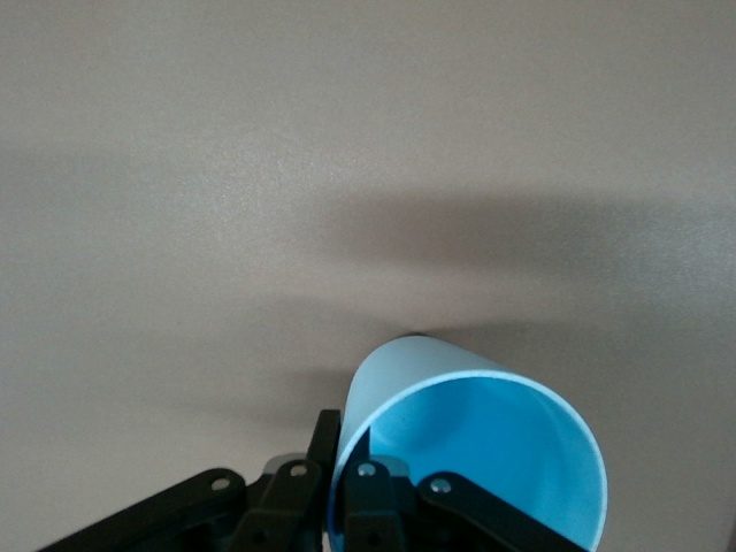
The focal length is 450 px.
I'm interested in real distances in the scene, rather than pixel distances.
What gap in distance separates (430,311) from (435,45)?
0.112 m

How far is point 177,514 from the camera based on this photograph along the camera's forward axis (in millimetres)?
98

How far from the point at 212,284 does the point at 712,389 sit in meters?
0.228

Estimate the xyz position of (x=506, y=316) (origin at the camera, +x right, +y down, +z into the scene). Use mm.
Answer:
(60, 16, 197)

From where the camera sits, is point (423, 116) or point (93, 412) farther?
point (93, 412)

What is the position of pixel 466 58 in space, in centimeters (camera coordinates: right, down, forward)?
(3.9, -9.2, 18.4)

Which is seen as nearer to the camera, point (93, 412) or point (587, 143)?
point (587, 143)

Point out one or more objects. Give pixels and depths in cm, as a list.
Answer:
- cup (483, 447): 18.4 cm

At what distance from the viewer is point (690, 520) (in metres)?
0.203

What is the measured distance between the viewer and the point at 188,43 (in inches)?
7.51

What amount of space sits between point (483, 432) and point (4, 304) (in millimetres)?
232

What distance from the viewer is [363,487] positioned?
11.0 centimetres

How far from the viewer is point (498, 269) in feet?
0.638

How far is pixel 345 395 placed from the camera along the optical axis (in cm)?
20.7

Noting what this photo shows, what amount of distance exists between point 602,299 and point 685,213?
0.161ft

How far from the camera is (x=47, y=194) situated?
0.205m

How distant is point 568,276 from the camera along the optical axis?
19.2 cm
